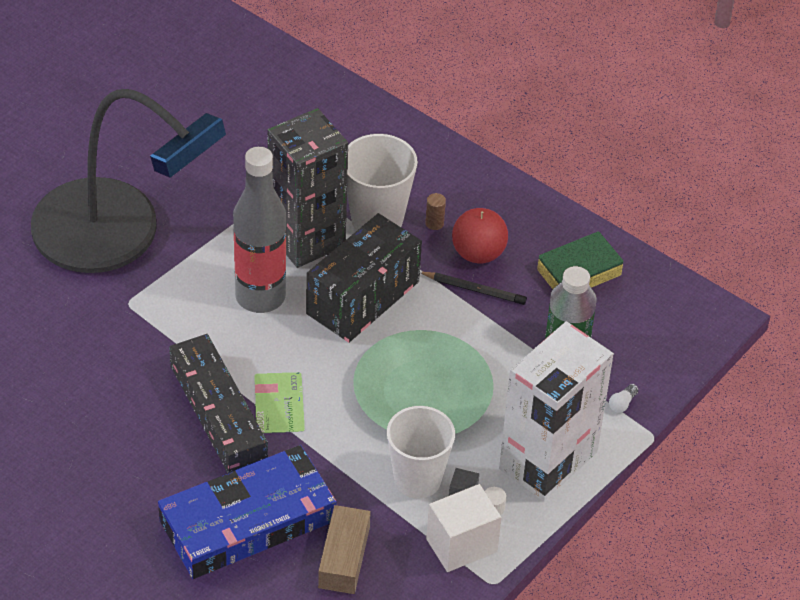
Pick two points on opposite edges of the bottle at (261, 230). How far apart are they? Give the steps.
True size ~ 5.8 cm
Endpoints: (234, 230), (285, 230)
Apparent size = 285 - 234 = 51 px
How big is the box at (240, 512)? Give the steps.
True size ~ 17.7 cm
Endpoints: (171, 541), (322, 480)
Apparent size = sqrt((322 - 171)**2 + (541 - 480)**2) = 163 px
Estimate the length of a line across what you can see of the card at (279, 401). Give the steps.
True size ~ 5.2 cm
Endpoints: (256, 403), (302, 401)
Apparent size = sqrt((302 - 256)**2 + (403 - 401)**2) = 46 px
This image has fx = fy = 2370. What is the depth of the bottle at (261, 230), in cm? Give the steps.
Distance from the camera = focal length * true size / apparent size = 2370 * 5.8 / 51 = 269.5 cm
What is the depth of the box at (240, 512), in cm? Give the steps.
Distance from the camera = focal length * true size / apparent size = 2370 * 17.7 / 163 = 257.4 cm
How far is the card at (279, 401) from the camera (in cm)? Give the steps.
Distance from the camera = focal length * true size / apparent size = 2370 * 5.2 / 46 = 267.9 cm
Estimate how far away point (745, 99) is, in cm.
406.4
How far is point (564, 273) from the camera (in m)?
2.68
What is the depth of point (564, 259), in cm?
282.6
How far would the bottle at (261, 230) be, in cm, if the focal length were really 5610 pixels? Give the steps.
Distance from the camera = focal length * true size / apparent size = 5610 * 5.8 / 51 = 638.0 cm
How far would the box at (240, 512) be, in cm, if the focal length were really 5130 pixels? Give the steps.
Distance from the camera = focal length * true size / apparent size = 5130 * 17.7 / 163 = 557.1 cm
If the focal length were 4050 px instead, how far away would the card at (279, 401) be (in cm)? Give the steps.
Distance from the camera = focal length * true size / apparent size = 4050 * 5.2 / 46 = 457.8 cm
